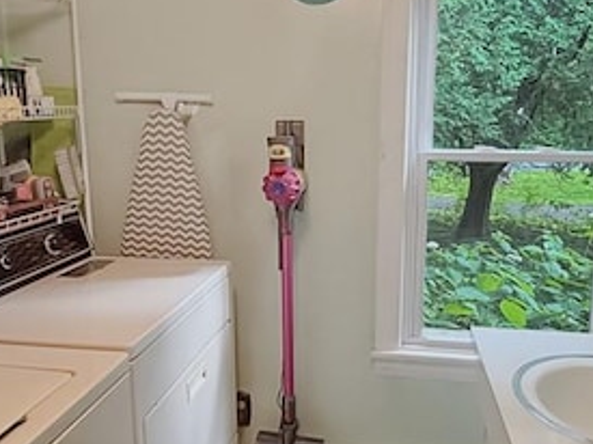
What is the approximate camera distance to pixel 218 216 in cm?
221

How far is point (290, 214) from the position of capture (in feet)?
6.96

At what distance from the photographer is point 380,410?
7.37 feet

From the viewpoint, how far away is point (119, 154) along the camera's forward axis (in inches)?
89.1

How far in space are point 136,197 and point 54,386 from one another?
1.09 metres

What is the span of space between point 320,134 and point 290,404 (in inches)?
38.2

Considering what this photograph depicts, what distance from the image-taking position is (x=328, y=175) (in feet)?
6.96

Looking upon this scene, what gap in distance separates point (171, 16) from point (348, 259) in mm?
1051

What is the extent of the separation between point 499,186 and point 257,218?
856 millimetres

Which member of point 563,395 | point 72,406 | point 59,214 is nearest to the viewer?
point 72,406

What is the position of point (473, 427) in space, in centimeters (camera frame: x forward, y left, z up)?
(221, -64, -74)

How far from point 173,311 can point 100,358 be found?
0.32 meters

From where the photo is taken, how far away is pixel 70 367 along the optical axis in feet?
4.12

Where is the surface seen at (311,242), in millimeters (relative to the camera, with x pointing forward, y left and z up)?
(2181, -55, -71)

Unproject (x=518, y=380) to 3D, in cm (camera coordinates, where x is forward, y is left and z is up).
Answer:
(144, -53, -37)

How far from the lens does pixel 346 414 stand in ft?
7.46

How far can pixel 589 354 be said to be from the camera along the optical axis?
157cm

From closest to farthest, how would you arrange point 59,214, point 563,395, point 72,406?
point 72,406
point 563,395
point 59,214

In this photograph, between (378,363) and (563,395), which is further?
(378,363)

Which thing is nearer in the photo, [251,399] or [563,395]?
[563,395]

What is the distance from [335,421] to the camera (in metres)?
2.29

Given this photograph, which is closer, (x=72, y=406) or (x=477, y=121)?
(x=72, y=406)

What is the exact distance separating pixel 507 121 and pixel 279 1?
0.88 m
